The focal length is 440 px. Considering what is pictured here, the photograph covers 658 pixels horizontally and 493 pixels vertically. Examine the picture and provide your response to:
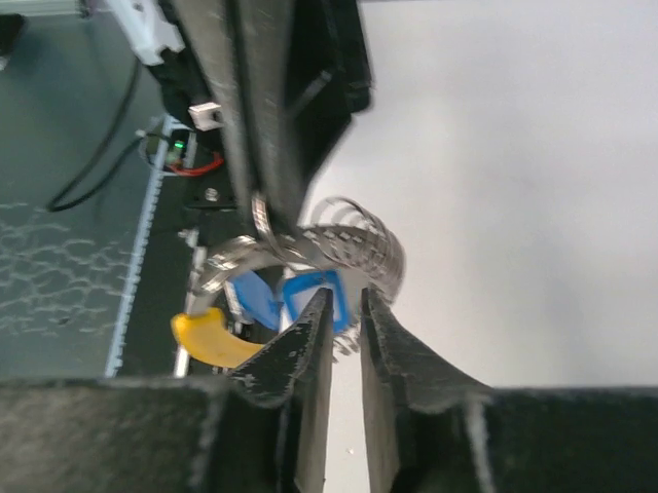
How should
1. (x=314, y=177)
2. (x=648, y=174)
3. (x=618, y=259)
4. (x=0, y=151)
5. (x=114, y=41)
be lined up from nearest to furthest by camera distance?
(x=314, y=177)
(x=618, y=259)
(x=648, y=174)
(x=0, y=151)
(x=114, y=41)

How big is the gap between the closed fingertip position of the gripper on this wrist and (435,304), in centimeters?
30.1

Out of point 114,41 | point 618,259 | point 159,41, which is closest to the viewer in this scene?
point 159,41

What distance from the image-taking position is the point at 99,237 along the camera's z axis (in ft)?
1.655

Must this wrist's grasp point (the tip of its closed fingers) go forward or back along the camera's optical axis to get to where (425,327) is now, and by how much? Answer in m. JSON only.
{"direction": "forward", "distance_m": 0.271}

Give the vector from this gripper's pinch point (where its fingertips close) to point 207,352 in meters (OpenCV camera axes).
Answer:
(-0.055, 0.026, 0.031)

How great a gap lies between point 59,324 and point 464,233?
430 millimetres

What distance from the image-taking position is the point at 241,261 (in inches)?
5.65

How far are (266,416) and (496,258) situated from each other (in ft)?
1.438

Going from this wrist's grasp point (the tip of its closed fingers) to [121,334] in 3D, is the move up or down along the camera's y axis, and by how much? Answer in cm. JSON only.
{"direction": "down", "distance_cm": 7.1}

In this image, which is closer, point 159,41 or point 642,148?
point 159,41

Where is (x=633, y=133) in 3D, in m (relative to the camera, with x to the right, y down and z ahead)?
(0.352, -0.131, 0.488)

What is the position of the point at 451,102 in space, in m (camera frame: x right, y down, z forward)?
(0.152, -0.178, 0.536)

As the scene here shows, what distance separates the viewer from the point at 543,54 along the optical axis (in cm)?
55.3

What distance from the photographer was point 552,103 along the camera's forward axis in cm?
51.9

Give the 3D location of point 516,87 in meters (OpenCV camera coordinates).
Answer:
(0.233, -0.197, 0.534)

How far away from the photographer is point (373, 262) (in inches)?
6.21

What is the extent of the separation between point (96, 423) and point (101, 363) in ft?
1.539

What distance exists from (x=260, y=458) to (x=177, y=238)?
47.2 centimetres

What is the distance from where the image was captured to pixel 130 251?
493 mm

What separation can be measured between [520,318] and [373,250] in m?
0.314

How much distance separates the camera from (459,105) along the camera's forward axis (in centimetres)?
53.3

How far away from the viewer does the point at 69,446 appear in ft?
0.104

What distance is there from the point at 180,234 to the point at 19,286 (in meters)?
0.180

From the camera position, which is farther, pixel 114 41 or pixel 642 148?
pixel 114 41

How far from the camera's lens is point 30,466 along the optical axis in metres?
0.031

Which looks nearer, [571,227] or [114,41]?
[571,227]
